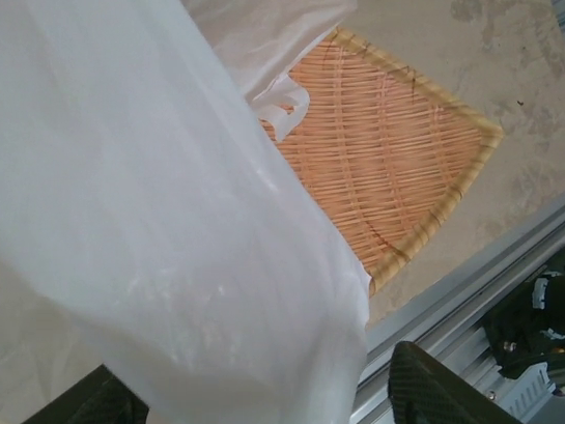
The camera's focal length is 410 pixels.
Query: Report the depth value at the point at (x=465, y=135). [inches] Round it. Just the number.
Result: 13
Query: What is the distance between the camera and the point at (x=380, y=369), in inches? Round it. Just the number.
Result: 13
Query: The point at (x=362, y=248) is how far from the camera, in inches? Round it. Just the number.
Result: 12
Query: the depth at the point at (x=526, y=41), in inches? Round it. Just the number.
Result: 20
